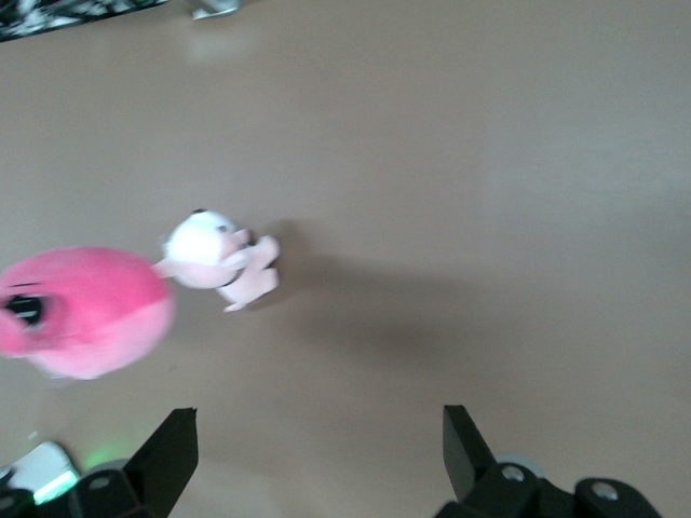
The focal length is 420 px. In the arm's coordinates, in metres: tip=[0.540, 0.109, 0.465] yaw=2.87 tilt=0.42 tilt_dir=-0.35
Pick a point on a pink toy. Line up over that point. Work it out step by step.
Pink toy: pixel (84, 312)
Going straight down, the gripper lands at: (472, 274)
Error right in the picture ≈ -0.261 m
Error up in the picture ≈ 0.005 m, after correcting for the viewing angle (in raw pixels, the point is below the landing spot)
Picture right, in the arm's axes = (cos(yaw), sin(yaw)) = (cos(2.87), sin(2.87)) = (-0.963, 0.268)
Picture up, in the arm's axes = (-sin(yaw), cos(yaw)) = (-0.268, -0.963)
Move = error right × picture right + error up × picture up = -0.261 × (-0.963, 0.268) + 0.005 × (-0.268, -0.963) = (0.250, -0.075) m
New position = tip + move = (0.540, 0.109) + (0.250, -0.075) = (0.790, 0.034) m
Distance to move = √(0.250² + (-0.075)²) = 0.261 m
Lined up already (within 0.02 m)? 0.261 ≥ 0.02, so no
